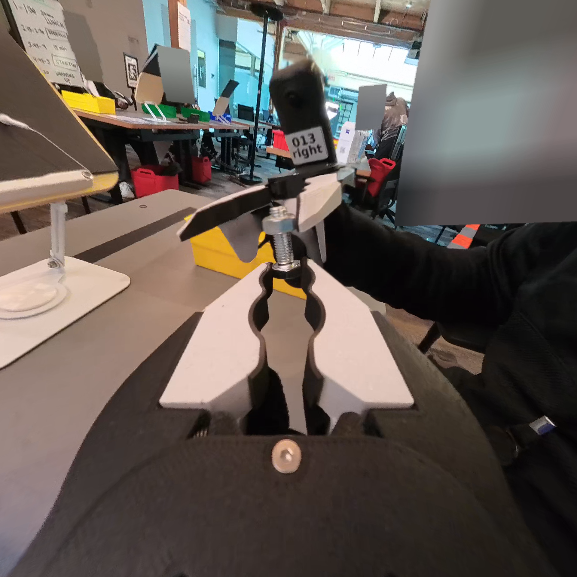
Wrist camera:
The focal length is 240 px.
Quick check: how far is the spot at <51, 423> from the nut near <279, 222>?
[1] 56.4cm
[2] 31.6cm
[2]
Now determine: the bolt near <282, 246> or the worktop near <131, 315>, which is farther from the camera?
[1] the bolt
[2] the worktop
[2]
does the nut near <279, 222> sit closer to the lens than the yellow bin near <215, 253> does
[1] Yes
[2] No
[1]
Can you tell how far the spot at <345, 138> is from the camera?
[1] 170.6cm
[2] 84.8cm
[1]
Estimate the real-world distance between the worktop near <131, 315> and the spot at <557, 525>.
[1] 81.8cm
[2] 29.3cm
[3] 136.6cm
[4] 49.0cm
[4]
I need to know which is nearer the camera, the spot at <114, 70> or the spot at <53, 402>.
[1] the spot at <53, 402>
[2] the spot at <114, 70>
[1]
